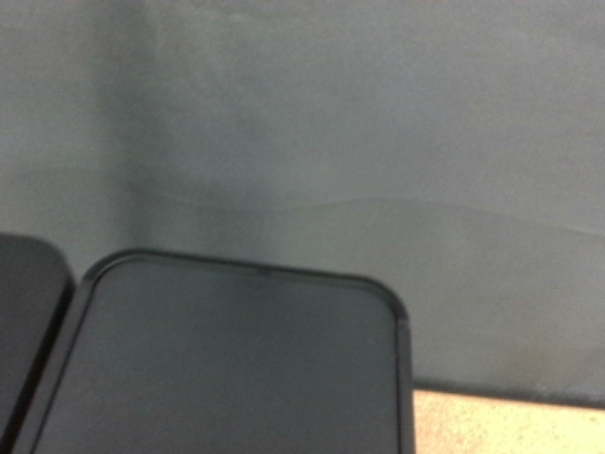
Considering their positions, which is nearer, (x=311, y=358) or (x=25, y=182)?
(x=311, y=358)

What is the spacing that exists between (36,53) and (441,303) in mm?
334

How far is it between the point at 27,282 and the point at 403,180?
0.808ft

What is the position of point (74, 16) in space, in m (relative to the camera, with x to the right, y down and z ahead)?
(-0.125, -0.111, 0.307)

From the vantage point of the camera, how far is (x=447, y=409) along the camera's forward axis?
512 millimetres

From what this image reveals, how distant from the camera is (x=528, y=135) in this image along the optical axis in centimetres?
35.7

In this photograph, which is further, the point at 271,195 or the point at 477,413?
the point at 477,413

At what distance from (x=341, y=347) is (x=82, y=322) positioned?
0.09m

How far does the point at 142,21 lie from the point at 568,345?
41.4 centimetres

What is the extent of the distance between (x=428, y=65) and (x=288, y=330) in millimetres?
190

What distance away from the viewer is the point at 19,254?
208 mm

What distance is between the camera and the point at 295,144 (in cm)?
35.2

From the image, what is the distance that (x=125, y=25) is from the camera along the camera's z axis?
30.6 centimetres

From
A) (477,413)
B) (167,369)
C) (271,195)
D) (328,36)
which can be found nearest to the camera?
(167,369)

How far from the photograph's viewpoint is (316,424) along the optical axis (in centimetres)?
18.4

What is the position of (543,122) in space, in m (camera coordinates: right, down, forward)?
(0.139, -0.063, 0.350)

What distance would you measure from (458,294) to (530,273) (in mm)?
56

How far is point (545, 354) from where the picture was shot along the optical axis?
50.3cm

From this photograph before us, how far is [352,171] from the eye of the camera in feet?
1.22

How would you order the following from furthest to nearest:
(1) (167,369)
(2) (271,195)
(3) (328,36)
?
(2) (271,195) > (3) (328,36) > (1) (167,369)

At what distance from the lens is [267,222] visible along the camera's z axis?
0.40 m

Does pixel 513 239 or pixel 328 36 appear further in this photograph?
pixel 513 239

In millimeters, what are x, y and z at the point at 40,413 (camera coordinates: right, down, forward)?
(-82, 57, 177)
